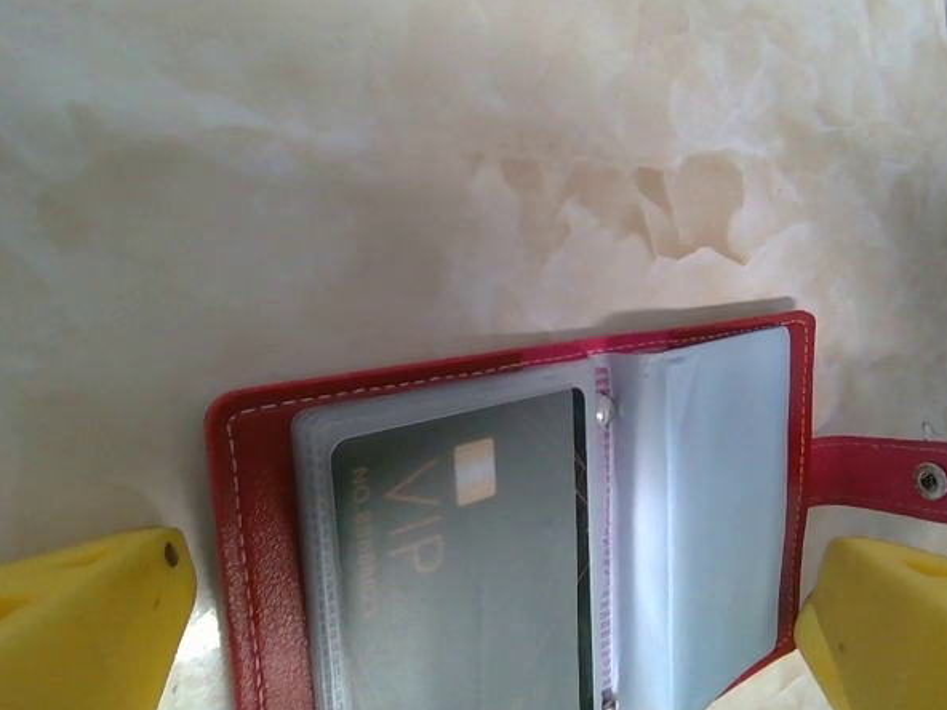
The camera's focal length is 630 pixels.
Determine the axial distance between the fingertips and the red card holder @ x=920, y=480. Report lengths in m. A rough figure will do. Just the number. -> 0.07
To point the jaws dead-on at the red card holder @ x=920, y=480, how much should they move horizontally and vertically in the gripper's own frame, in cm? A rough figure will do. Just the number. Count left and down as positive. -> (-11, 4)
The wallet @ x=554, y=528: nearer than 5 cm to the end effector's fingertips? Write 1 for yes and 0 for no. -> 1
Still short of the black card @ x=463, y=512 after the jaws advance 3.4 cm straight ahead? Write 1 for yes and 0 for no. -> 0
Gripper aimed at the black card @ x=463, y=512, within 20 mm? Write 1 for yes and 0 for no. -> 1
